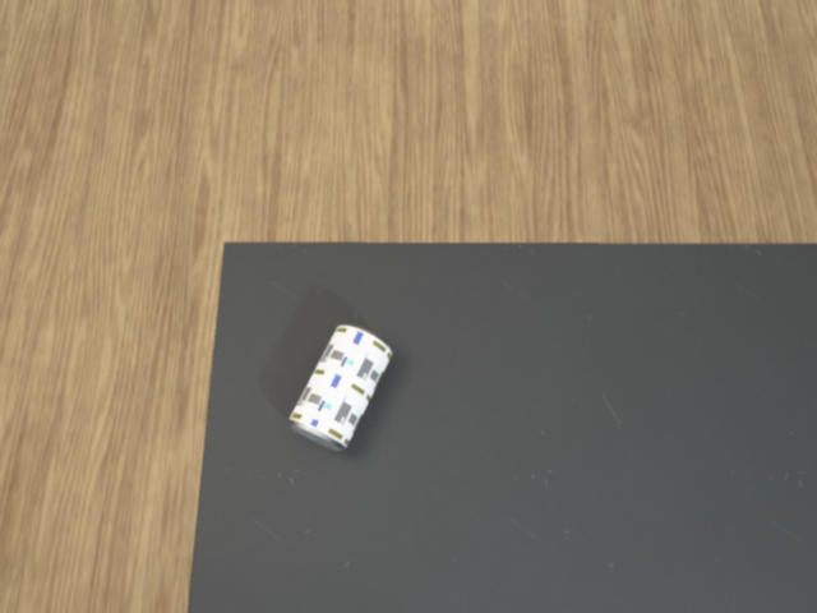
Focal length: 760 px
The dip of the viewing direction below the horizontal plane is 69°.
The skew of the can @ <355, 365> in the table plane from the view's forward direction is 25°.
